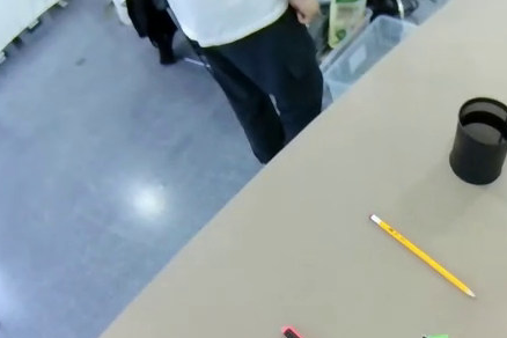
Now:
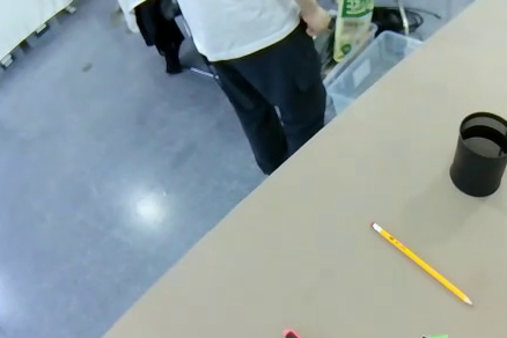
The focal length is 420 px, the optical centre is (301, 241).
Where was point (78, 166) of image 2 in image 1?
[74, 161]
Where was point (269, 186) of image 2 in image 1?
[265, 177]
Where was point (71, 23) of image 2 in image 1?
[63, 18]
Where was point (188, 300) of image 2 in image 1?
[183, 298]
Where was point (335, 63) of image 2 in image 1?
[330, 49]
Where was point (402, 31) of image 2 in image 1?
[397, 16]
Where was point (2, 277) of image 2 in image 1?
[2, 275]
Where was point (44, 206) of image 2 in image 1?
[41, 203]
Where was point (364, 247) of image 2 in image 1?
[362, 239]
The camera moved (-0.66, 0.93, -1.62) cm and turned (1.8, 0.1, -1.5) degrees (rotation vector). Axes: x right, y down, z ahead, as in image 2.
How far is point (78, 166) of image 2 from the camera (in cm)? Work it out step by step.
Match in image 1: (74, 161)
Lens distortion: too large to triangulate
Depth: about 211.0 cm
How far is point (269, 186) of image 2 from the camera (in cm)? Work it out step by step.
Match in image 1: (265, 177)
Lens distortion: small
With the camera's turn undone = (265, 177) rotated by (-1.8, -0.1, 1.5) degrees = (266, 190)
Shift in y = 190 - 186 = 4 px, too small to triangulate
Depth: about 66.7 cm
